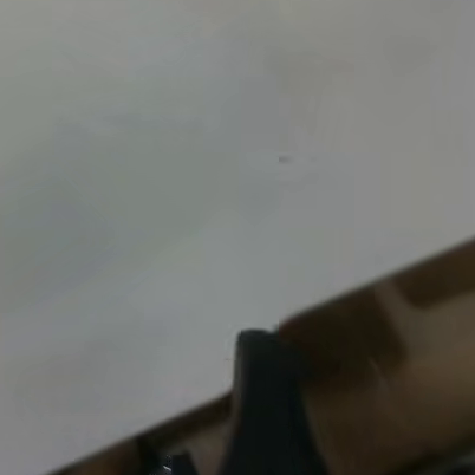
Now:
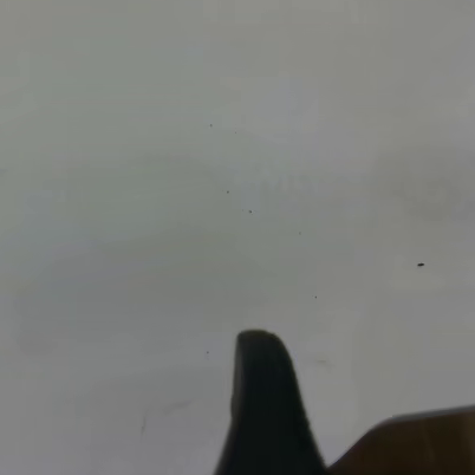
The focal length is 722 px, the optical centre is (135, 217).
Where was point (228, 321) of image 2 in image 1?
[109, 262]
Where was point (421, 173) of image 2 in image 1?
[265, 62]
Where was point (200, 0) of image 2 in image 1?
out of view
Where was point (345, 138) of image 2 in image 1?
[185, 42]
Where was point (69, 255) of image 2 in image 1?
out of view
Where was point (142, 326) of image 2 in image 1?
[23, 289]
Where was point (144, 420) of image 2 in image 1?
[47, 382]
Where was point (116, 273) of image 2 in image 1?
out of view
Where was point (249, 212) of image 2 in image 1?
[105, 142]
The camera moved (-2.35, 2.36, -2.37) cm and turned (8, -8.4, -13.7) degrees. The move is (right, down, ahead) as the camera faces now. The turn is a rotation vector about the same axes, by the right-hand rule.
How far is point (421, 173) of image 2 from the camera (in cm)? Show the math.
In image 1: (265, 62)
Lens distortion: small
Without the rotation = (265, 62) rotated by (-8, 8.4, 13.7) degrees = (396, 209)
Parallax in y = 209 - 173 = 36 px
Pixels from centre = 209 - 217 = -8 px
Depth = (focal length · move down - pixels from centre · move ahead) / parallax = (722 · 2.36 - (-8) · (-2.37)) / 36 = (1703.92 - 18.96) / 36 = 1684.96 / 36 = 46.8 cm
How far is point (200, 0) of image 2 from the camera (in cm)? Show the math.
In image 1: out of view, so can't triangulate
Depth by eye ≈ 55.2 cm
